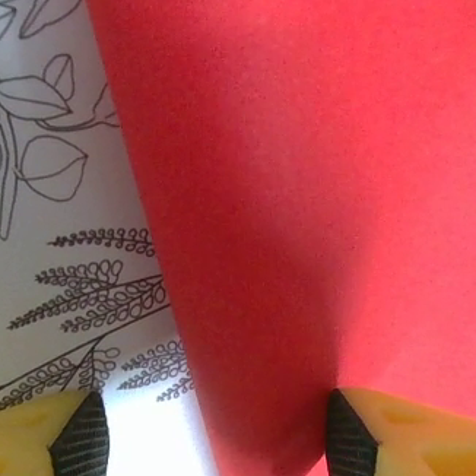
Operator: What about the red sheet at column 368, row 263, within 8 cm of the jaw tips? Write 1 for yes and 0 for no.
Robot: 1
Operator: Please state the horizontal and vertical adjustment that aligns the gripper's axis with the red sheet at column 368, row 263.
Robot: 2.6 cm right, then 2.1 cm up
